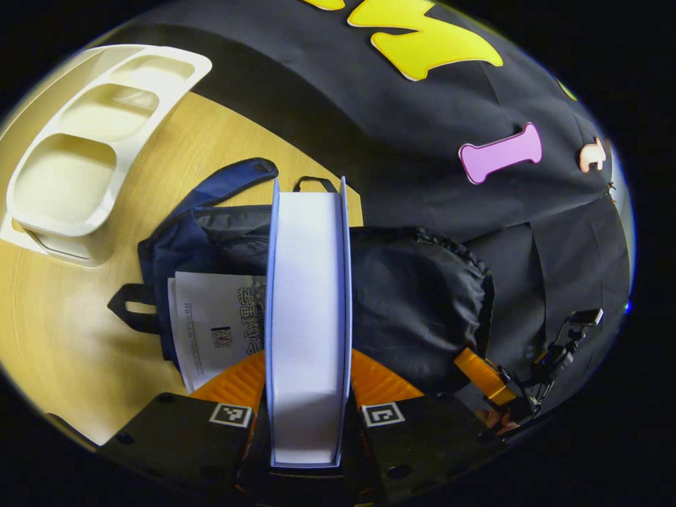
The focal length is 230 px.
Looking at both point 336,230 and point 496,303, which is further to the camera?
point 496,303

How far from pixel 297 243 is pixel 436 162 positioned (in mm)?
555

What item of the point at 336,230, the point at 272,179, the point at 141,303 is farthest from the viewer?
the point at 272,179

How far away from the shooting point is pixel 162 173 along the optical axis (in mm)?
234

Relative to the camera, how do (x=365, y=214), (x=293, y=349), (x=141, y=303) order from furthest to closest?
(x=365, y=214) → (x=141, y=303) → (x=293, y=349)

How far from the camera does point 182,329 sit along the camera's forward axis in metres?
0.189

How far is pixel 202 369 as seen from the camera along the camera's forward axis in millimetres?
190

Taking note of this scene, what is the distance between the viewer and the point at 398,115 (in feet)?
1.325

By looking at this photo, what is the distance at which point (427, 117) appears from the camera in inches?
15.55

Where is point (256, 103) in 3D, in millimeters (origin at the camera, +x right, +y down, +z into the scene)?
(-153, -354, 342)

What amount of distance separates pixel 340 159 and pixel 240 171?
0.951 feet

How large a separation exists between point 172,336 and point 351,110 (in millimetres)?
545

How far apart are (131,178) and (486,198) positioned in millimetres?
803

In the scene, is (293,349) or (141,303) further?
(141,303)

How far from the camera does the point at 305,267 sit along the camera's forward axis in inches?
4.38

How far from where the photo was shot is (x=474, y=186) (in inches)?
21.04

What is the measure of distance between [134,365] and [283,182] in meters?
0.455

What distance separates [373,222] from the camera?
0.694 meters

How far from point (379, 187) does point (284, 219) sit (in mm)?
584

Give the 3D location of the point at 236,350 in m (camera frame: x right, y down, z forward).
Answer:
(-0.116, 0.131, 0.224)

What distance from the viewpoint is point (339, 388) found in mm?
92

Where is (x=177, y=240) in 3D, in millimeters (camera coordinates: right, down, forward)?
(-190, -19, 219)

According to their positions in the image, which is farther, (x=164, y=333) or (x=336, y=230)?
(x=164, y=333)
